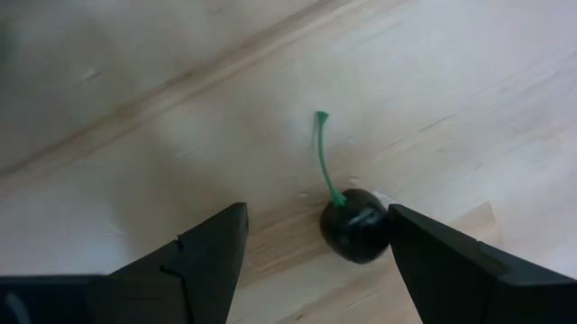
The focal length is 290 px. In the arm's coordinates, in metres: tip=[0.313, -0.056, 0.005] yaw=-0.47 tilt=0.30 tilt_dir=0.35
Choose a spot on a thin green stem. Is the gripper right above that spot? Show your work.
Thin green stem: pixel (322, 155)
Spot straight below the gripper: (318, 215)
Offset right in the image: about 0.002 m
Offset up in the image: about 0.022 m
Image right, in the arm's axes = (cos(yaw), sin(yaw)) = (cos(-0.47), sin(-0.47)) = (0.892, -0.453)
Image up, in the arm's axes = (-sin(yaw), cos(yaw)) = (0.453, 0.892)
Move = offset right * image right + offset up * image up = 0.002 * (0.892, -0.453) + 0.022 * (0.453, 0.892) = (0.012, 0.019) m
Target = tip + move = (0.313, -0.056) + (0.012, 0.019) = (0.325, -0.037) m
Length of the move = sqrt(0.012^2 + 0.019^2) = 0.022 m
Lined up (within 0.02 m)? 0.022 >= 0.02, so no
